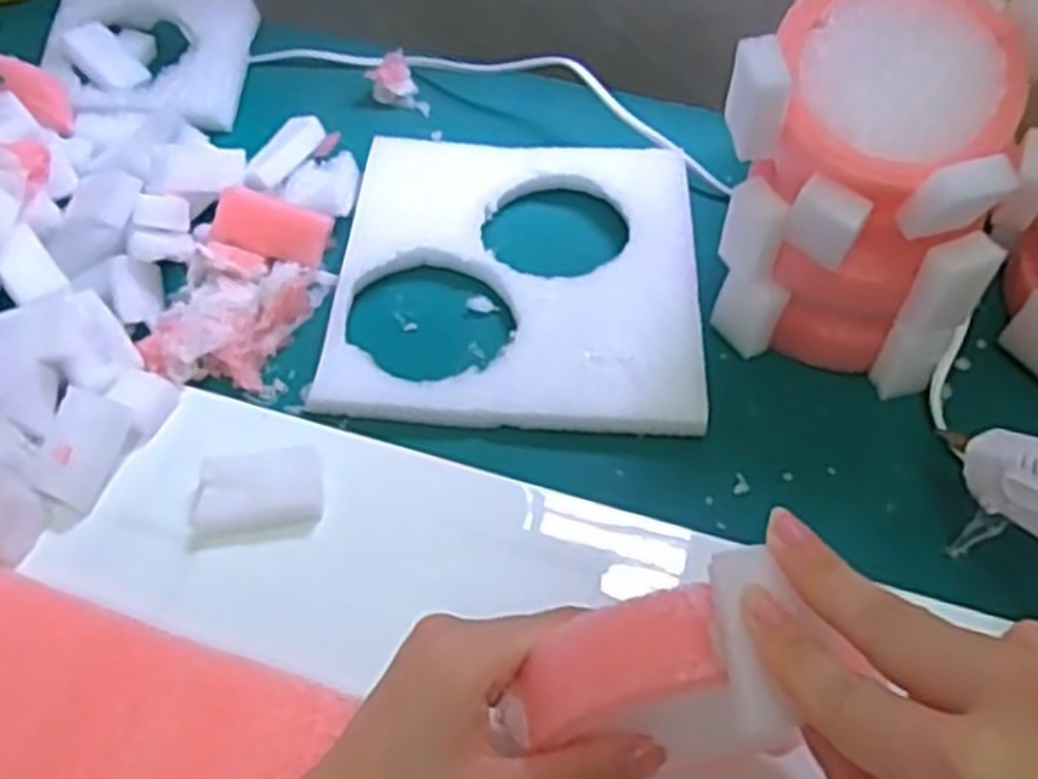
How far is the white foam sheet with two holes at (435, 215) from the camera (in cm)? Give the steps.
Endpoints: (309, 385), (707, 385)
Actual size ≈ 20.0 cm
Size in pixels = 707 − 309 = 398 px
Focal length ≈ 980 px
Depth = focal length × actual size / size in pixels = 980 × 20.0 / 398 = 49.2 cm
